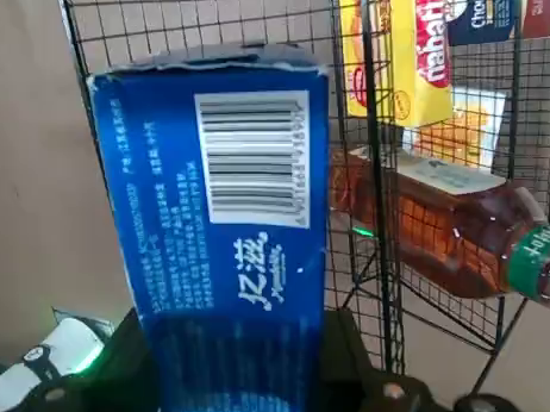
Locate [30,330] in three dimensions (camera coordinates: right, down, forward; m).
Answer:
(-0.628, 0.319, 1.184)

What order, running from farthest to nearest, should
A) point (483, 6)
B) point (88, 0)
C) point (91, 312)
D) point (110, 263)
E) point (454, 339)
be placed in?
point (91, 312) → point (110, 263) → point (88, 0) → point (454, 339) → point (483, 6)

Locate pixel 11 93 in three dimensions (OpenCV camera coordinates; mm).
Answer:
(-507, -216, 864)

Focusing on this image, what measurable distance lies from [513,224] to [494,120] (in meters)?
0.241

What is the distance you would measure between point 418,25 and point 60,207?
2.730ft

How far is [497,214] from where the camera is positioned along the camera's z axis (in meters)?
0.276

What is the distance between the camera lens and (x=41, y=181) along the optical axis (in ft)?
3.044

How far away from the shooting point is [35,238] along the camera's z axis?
101.6 cm

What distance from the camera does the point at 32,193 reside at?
3.137ft

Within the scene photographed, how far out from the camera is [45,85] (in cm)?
81.4

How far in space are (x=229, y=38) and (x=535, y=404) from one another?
646 mm

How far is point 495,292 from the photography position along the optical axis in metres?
0.281

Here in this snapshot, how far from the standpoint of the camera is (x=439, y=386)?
2.265ft

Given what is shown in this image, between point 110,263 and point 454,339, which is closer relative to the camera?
point 454,339

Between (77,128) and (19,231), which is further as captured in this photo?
(19,231)

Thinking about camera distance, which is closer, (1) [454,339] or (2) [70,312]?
(1) [454,339]

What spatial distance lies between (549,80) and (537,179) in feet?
0.364

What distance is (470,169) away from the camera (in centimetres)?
32.2

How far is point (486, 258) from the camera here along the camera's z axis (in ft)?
0.901

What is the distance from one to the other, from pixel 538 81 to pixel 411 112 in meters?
0.237

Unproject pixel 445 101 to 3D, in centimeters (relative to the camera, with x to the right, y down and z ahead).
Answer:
(12.6, -7.7, 33.7)

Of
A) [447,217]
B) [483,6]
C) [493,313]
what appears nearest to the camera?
[447,217]

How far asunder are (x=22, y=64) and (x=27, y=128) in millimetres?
124
